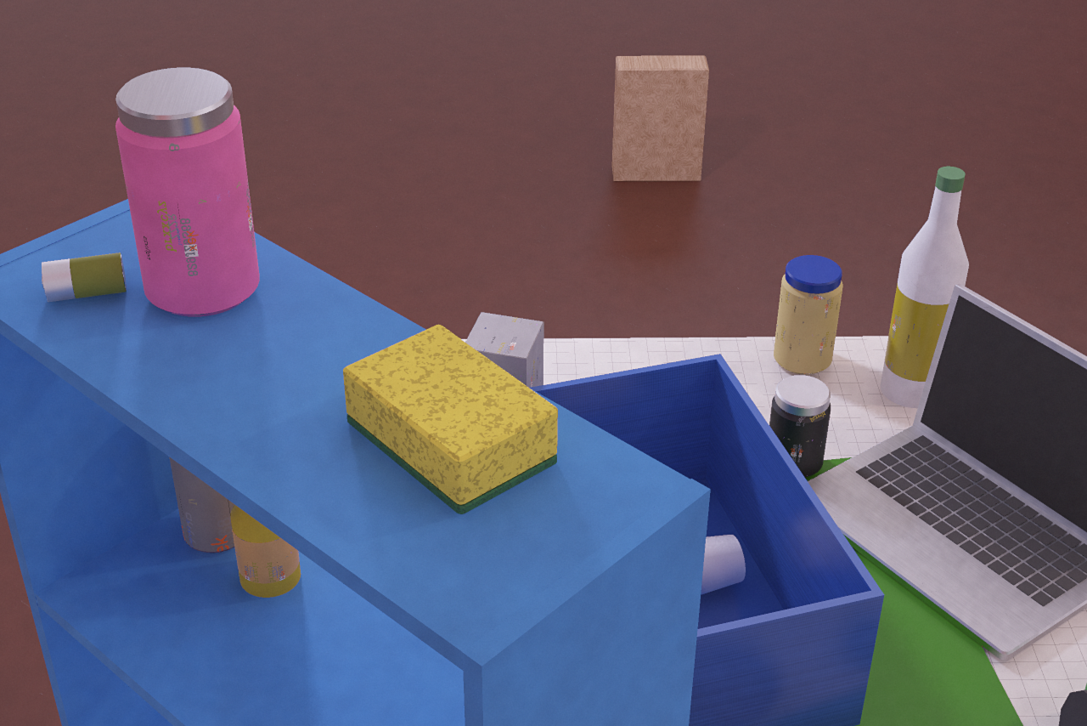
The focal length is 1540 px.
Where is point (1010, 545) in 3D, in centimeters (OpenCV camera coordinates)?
(49.7, 19.4, 163.8)

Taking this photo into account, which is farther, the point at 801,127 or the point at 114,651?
the point at 801,127

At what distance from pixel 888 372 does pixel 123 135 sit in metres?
1.157

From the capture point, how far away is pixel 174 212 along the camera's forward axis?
93.6cm

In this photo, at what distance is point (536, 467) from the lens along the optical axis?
86.0 centimetres

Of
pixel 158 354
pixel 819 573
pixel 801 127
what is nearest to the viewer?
pixel 158 354

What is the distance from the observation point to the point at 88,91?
421.5 cm

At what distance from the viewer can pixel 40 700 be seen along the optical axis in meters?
2.454

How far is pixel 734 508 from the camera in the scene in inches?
65.45

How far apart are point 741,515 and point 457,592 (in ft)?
2.940

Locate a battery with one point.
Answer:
(83,277)

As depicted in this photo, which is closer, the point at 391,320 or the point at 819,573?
the point at 391,320

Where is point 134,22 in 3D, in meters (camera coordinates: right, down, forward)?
(-1.220, -1.015, 4.589)

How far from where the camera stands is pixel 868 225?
3.663m

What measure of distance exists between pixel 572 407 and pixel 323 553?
82.3 centimetres

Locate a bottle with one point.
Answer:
[925,293]

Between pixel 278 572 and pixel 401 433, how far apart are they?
0.359 meters

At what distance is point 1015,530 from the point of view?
1.657 m

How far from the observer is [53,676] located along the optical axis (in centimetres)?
123.9
